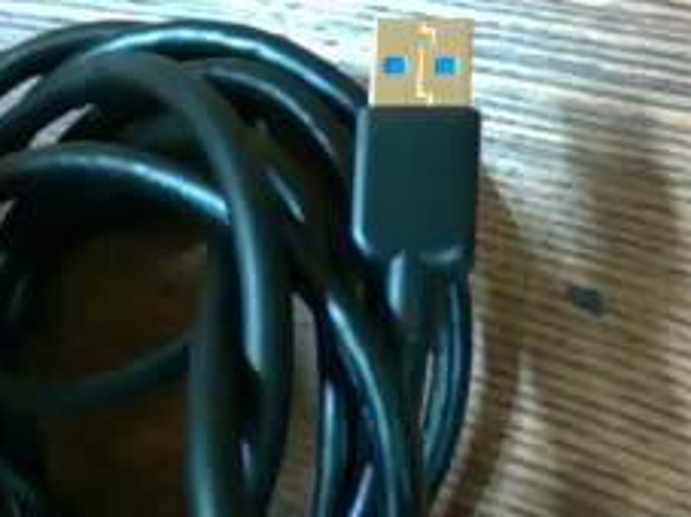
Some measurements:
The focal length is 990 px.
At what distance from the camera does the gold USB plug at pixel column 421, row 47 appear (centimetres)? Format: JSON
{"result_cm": 11.1}

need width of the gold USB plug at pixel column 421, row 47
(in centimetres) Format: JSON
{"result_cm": 1.1}

